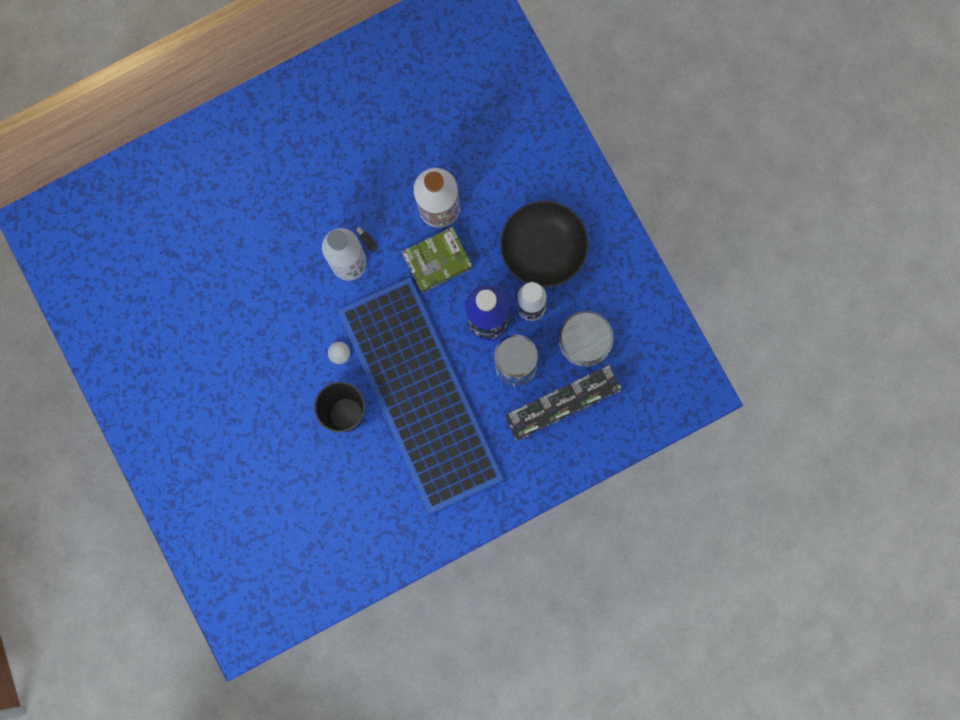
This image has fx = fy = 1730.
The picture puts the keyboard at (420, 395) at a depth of 2.73 meters.
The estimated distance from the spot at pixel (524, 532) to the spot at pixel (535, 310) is 0.85 meters.
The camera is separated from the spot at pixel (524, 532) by 3.41 meters.
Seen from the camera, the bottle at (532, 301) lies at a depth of 2.62 meters.
